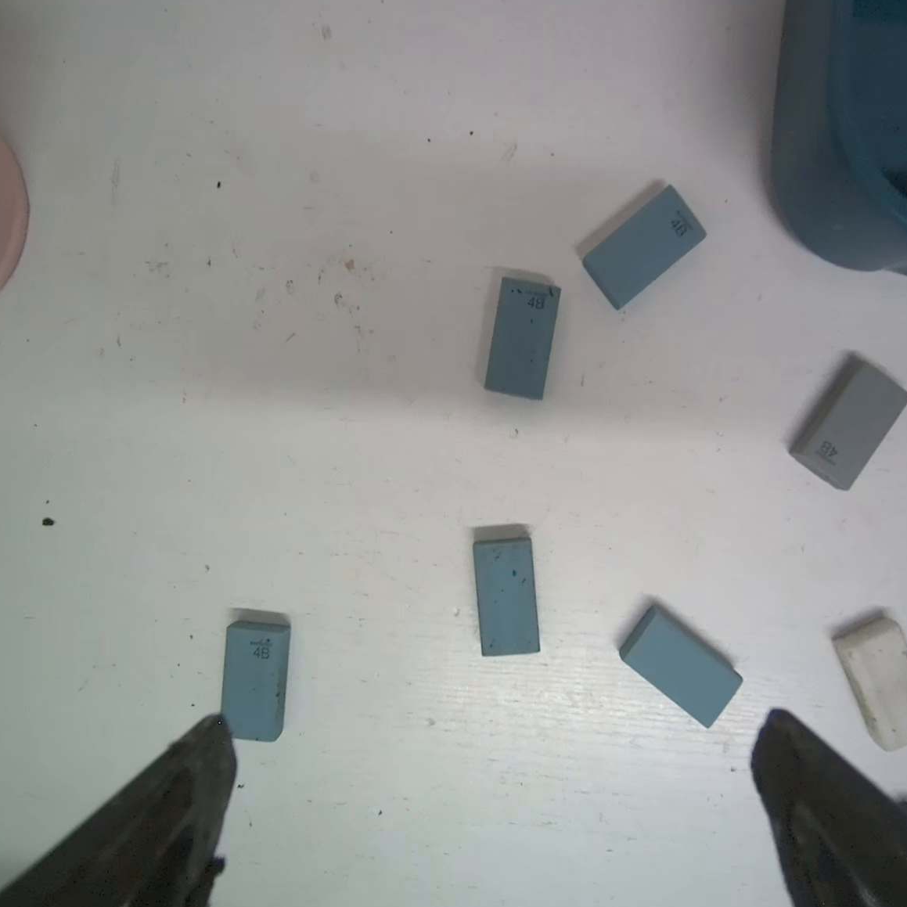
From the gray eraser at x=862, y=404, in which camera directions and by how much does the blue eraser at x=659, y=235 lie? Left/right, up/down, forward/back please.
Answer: 8.2 cm to the left / 6.4 cm up / 0.1 cm forward
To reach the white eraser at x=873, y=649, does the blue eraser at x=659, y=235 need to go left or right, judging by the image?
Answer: right
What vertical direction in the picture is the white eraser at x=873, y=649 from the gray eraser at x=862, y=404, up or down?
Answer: down
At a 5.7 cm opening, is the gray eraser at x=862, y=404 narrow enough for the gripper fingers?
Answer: yes
